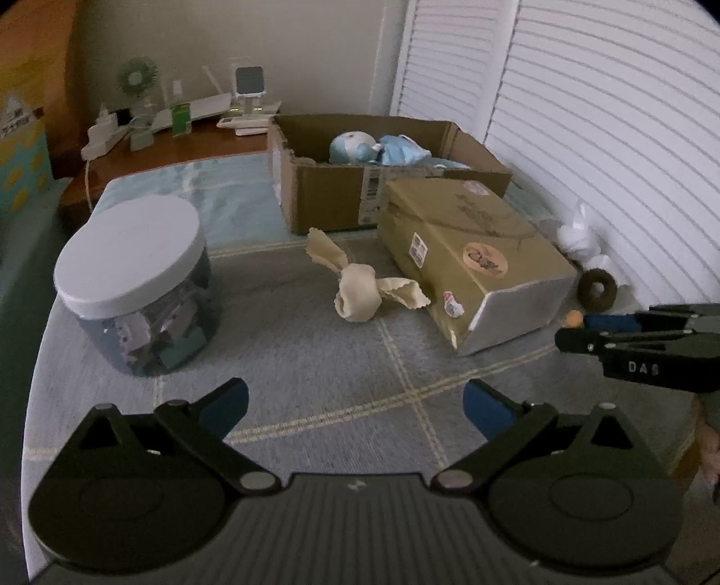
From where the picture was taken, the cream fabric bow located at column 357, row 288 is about 20.5 cm away.
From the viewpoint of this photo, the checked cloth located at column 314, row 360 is 20.1 cm away.
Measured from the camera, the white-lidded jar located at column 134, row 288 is 13.3 cm away.
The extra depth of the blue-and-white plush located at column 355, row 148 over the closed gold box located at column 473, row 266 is 12.0 cm.
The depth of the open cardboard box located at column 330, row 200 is 26.3 cm.
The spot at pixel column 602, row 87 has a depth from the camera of 26.5 cm.
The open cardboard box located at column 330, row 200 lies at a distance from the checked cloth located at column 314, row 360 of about 13.3 cm.
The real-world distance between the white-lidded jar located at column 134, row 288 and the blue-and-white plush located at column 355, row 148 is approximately 24.5 cm.
